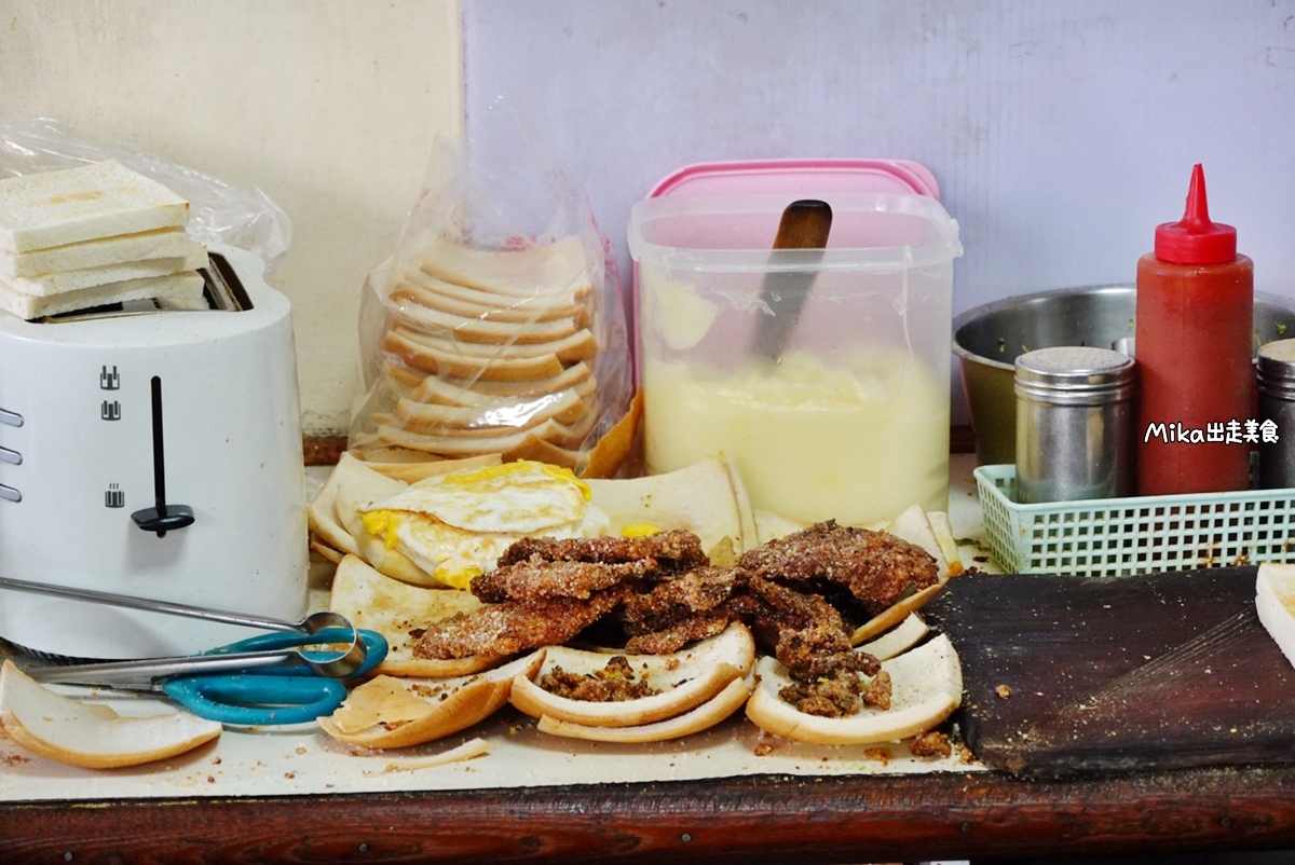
[request] How far are the plastic bag of bread seen at (493, 314) and the scissors seen at (242, 676) from each other (m)? A rough figure will do.
[reply] 0.3
[request] So which is further, the plastic bag of bread seen at (493, 314) or the scissors?
[reply] plastic bag of bread
[request] Please report the distance between the lens and the plastic container with pink lid seen at (829, 348). Use m. A rough figure will do.
[reply] 1.2
[request] Which one's nearer, the red squeeze bottle or the pink plastic lid seen at (801, 178)?
[reply] red squeeze bottle
